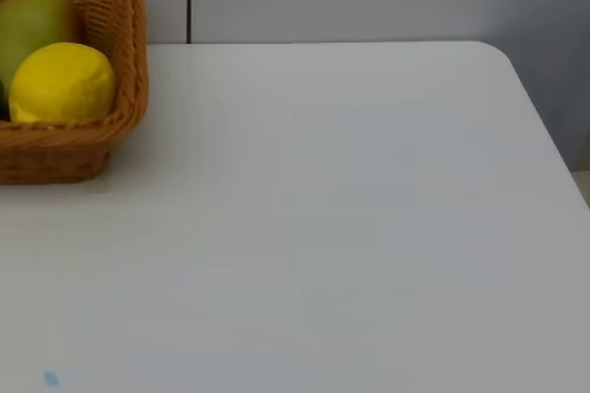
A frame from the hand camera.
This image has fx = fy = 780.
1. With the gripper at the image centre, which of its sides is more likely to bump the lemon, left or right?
Left
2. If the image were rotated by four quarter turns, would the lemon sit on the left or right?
Left
